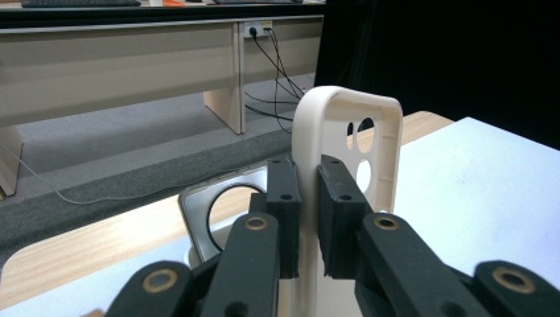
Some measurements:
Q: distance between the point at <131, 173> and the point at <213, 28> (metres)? roughly 0.86 m
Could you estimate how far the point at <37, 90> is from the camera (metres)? roughly 1.20 m
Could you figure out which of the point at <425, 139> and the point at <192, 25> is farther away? the point at <192, 25>
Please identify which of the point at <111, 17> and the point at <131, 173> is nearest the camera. the point at <111, 17>
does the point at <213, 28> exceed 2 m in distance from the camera no
